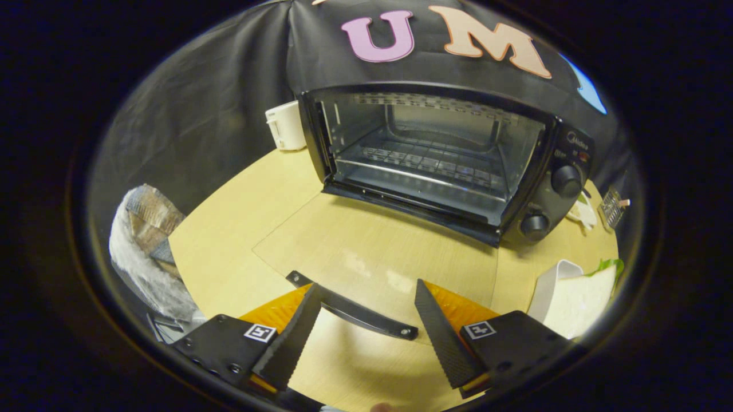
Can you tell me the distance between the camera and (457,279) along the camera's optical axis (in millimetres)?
200

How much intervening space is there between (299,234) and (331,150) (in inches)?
6.12

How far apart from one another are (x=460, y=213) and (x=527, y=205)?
9.0cm

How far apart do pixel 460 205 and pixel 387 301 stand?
0.169 meters

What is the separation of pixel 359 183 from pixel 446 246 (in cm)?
16.1

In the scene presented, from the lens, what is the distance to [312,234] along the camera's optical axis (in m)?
0.273

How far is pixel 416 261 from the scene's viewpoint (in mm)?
225

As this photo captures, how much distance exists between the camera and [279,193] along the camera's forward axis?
13.94 inches

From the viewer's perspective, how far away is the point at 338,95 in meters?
0.173

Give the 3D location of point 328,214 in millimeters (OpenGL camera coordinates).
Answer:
(-69, -1, -295)

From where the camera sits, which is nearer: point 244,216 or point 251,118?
point 244,216

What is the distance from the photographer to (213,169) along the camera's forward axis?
1.758 ft

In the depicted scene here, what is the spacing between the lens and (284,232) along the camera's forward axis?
283mm

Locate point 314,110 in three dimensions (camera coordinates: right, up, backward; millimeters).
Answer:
(-72, 151, -198)

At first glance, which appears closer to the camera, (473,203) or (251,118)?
(473,203)

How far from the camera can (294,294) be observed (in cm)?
12.0

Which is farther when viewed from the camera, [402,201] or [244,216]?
[244,216]
